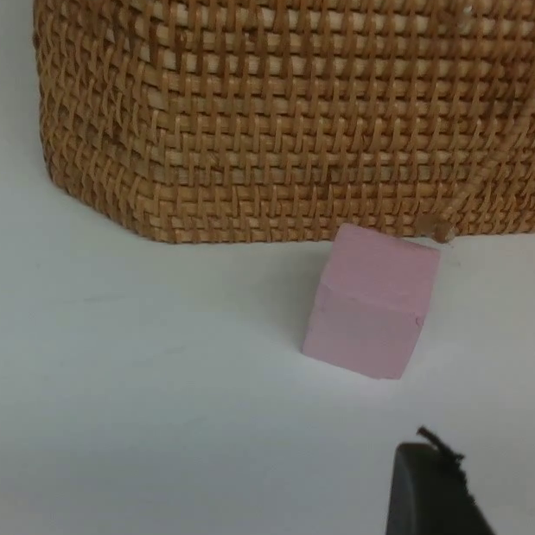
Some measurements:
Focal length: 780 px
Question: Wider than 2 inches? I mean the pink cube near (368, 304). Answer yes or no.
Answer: no

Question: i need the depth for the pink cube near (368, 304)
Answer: 24.4 centimetres

